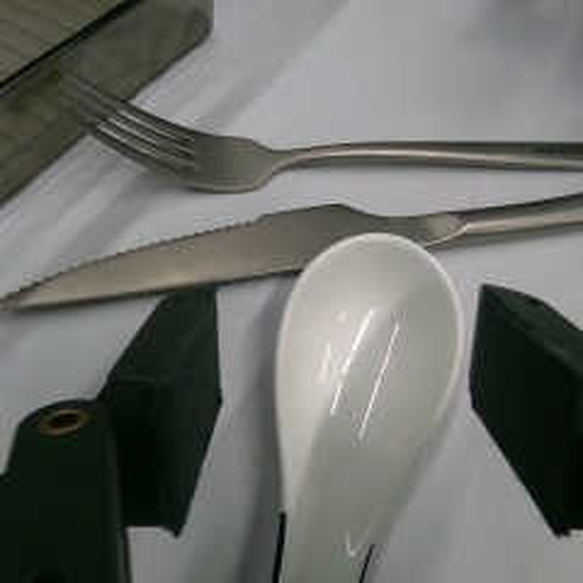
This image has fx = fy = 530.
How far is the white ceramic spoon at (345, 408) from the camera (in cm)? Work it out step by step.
Physical size: about 3.8 cm
Edges: (275, 408), (445, 408)
Size in pixels = 445 - 275 = 170 px
Depth = focal length * physical size / size in pixels = 530 * 3.8 / 170 = 11.8 cm
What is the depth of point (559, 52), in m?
0.231
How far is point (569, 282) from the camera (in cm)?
16.1
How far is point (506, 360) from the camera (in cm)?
8.4
